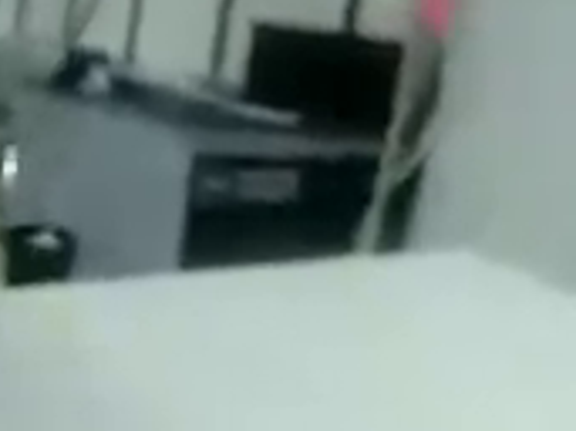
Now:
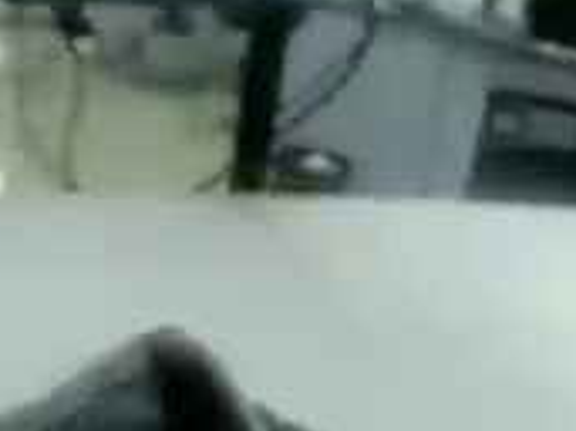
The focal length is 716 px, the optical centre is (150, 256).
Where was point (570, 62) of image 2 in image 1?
[271, 123]
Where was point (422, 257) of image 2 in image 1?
[18, 330]
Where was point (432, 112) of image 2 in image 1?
[145, 180]
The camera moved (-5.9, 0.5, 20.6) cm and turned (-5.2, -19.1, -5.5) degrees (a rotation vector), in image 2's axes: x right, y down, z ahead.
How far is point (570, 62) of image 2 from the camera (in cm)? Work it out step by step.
Match in image 1: (271, 123)
Lens distortion: too large to triangulate
Depth ≈ 182.7 cm
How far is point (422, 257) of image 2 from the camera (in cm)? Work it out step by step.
Match in image 1: (18, 330)
Lens distortion: too large to triangulate
Depth ≈ 34.5 cm
